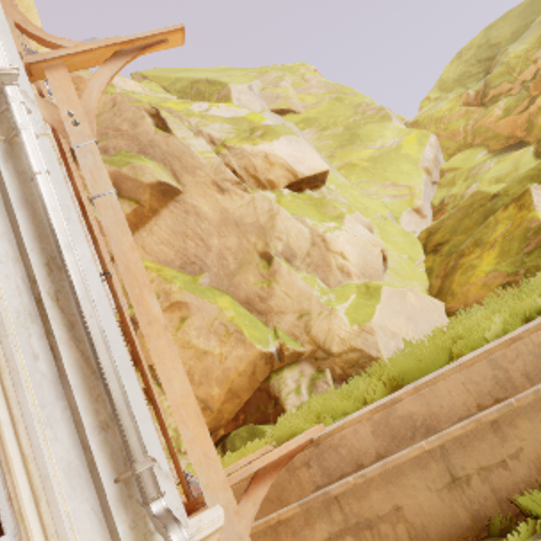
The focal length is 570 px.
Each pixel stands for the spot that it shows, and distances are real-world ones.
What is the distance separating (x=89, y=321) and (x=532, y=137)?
13.3 m

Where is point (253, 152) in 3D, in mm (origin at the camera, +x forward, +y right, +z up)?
(11350, -318, 2415)

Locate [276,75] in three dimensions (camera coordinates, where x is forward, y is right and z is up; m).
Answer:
(19.37, 0.22, 6.91)

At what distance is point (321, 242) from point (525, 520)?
5610 millimetres

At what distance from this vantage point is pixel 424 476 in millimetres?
6494

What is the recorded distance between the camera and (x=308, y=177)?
453 inches

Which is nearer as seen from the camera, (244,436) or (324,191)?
(244,436)

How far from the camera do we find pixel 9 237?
5574mm

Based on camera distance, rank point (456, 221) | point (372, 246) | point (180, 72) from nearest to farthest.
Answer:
1. point (372, 246)
2. point (456, 221)
3. point (180, 72)

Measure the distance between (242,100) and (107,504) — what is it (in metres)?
13.5

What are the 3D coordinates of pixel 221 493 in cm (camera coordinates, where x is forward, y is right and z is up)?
(572, -39, -193)

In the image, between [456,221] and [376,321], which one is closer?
[376,321]

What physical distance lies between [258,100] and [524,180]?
31.9 feet

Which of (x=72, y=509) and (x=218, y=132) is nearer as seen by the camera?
(x=72, y=509)

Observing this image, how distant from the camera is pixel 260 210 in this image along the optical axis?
414 inches

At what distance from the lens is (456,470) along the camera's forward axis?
6322 mm

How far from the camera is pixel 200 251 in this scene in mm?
10825

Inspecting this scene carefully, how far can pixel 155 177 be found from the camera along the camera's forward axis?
11.1 meters

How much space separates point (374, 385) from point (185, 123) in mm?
6943

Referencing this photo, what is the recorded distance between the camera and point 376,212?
1292 centimetres

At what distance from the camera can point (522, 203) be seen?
940 centimetres

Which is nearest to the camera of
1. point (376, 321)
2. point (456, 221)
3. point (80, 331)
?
point (80, 331)

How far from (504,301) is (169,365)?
4.88 meters
